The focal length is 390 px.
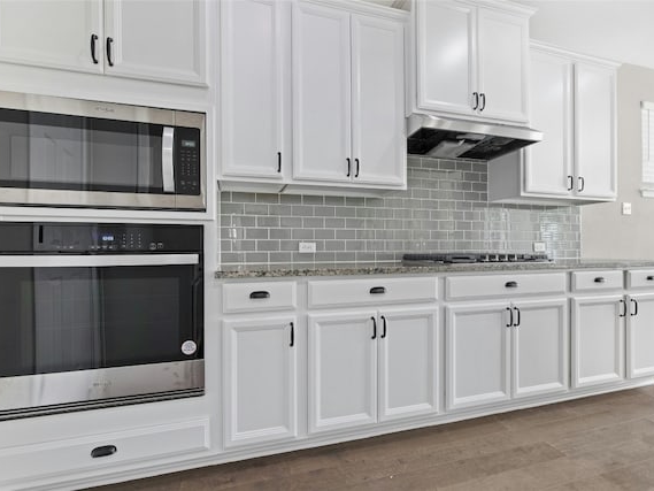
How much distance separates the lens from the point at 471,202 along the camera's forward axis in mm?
3137

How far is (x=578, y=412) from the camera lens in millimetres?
2534

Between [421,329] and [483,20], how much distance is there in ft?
6.72

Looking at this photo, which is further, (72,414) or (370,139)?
(370,139)

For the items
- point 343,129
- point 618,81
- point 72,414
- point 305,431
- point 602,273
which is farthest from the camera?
point 618,81

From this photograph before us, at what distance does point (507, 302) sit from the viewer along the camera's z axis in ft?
7.88

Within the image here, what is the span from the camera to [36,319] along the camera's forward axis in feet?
5.11

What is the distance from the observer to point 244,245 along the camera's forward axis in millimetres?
2514

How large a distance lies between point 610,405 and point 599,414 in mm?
232

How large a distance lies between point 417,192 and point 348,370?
1515mm

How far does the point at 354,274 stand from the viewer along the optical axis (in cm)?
203

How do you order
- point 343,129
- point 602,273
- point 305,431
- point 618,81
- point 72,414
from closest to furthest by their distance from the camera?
1. point 72,414
2. point 305,431
3. point 343,129
4. point 602,273
5. point 618,81

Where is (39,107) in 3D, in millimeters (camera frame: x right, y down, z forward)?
(-1185, -568, 1573)

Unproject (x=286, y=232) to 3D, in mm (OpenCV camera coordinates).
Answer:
(-273, -84, 2606)

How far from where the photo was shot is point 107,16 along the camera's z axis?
5.48 feet

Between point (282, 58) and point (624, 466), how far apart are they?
8.92 feet

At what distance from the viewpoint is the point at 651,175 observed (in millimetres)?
4042

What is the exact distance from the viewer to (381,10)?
7.76 ft

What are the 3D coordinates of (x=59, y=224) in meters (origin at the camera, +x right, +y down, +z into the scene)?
(-1.11, -0.09, 1.59)

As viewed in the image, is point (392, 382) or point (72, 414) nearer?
point (72, 414)

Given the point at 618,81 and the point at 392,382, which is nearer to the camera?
the point at 392,382

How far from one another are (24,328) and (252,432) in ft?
3.53

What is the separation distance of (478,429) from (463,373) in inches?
13.2
